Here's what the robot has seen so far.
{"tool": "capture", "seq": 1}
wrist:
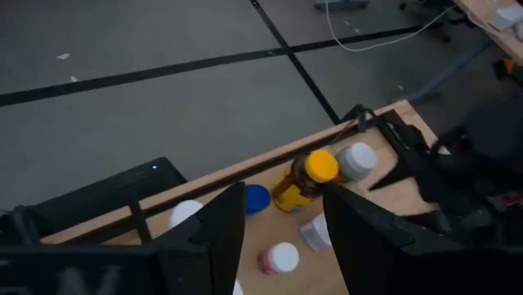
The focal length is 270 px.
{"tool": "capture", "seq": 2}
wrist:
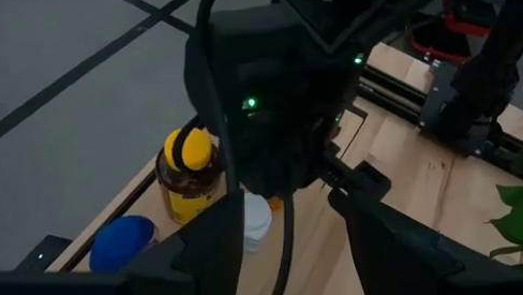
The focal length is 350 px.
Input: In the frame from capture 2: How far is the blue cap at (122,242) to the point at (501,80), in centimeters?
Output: around 57.2 centimetres
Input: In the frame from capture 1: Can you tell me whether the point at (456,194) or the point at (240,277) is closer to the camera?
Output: the point at (456,194)
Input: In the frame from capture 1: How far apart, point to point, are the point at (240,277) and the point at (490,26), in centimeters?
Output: around 204.9 centimetres
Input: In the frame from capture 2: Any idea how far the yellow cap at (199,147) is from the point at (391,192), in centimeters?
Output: around 36.0 centimetres
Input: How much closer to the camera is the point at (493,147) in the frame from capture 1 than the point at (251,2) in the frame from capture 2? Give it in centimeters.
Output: 196.2 centimetres
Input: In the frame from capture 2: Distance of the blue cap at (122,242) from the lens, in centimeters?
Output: around 33.4 centimetres
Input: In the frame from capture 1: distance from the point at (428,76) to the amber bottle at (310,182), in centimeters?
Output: around 277.7 centimetres
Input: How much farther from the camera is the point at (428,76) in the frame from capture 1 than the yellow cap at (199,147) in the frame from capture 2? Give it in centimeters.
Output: 220.6 centimetres
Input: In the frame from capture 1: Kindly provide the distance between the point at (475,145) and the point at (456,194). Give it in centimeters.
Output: around 5.5 centimetres
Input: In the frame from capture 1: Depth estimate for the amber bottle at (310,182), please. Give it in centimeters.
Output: around 38.7 centimetres
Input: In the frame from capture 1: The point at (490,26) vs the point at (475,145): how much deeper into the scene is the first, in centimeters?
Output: around 132.2 centimetres
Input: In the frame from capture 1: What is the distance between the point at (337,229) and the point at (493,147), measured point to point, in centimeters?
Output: around 24.1 centimetres
